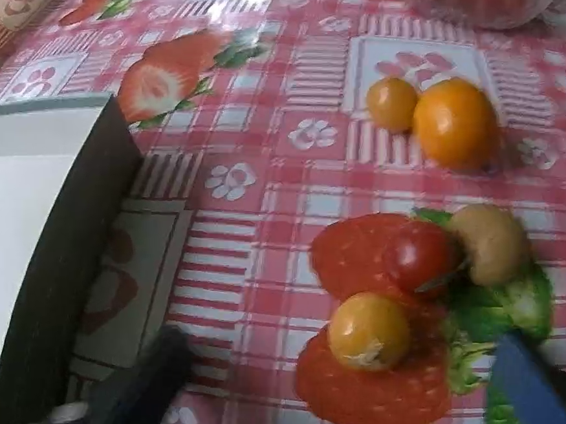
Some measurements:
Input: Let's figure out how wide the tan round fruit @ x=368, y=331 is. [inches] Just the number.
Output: 0.9
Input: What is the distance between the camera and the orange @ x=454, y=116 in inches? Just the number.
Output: 5.1
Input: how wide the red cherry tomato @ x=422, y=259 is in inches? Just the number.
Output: 0.8
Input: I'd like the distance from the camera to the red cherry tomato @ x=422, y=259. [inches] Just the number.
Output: 4.3
